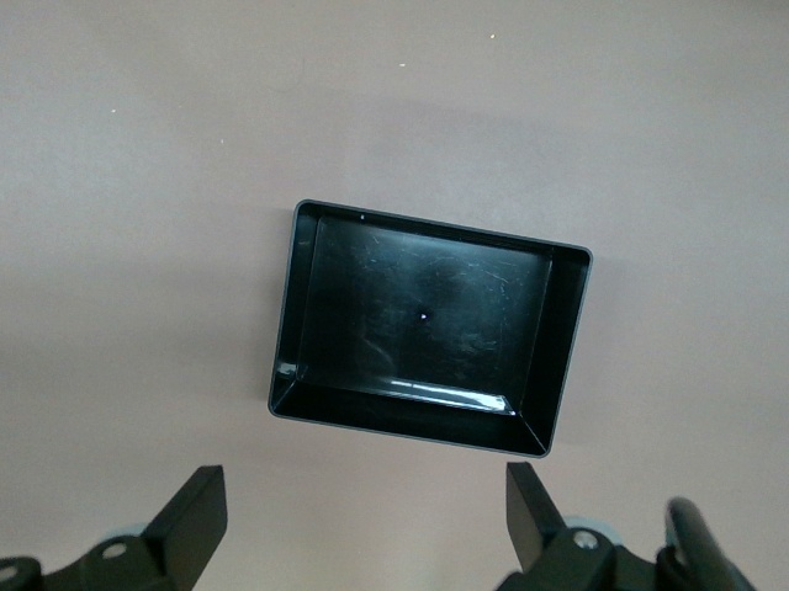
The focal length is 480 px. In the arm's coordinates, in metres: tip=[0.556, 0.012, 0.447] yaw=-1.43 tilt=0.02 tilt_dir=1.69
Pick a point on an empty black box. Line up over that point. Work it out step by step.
Empty black box: at (421, 321)
Where the gripper would land: (393, 303)
Gap right in the picture ≈ 0.035 m
Gap up in the picture ≈ -0.023 m
Picture right, in the arm's axes = (cos(yaw), sin(yaw)) = (cos(-1.43), sin(-1.43)) = (0.140, -0.990)
Picture up, in the arm's axes = (-sin(yaw), cos(yaw)) = (0.990, 0.140)
Move = gap right × picture right + gap up × picture up = 0.035 × (0.140, -0.990) + (-0.023) × (0.990, 0.140) = (-0.018, -0.038) m
Target = tip + move = (0.556, 0.012) + (-0.018, -0.038) = (0.538, -0.026) m
Length of the move = √((-0.018)² + (-0.038)²) = 0.042 m
Lined up before moving (within 0.02 m)? 0.042 ≥ 0.02, so no
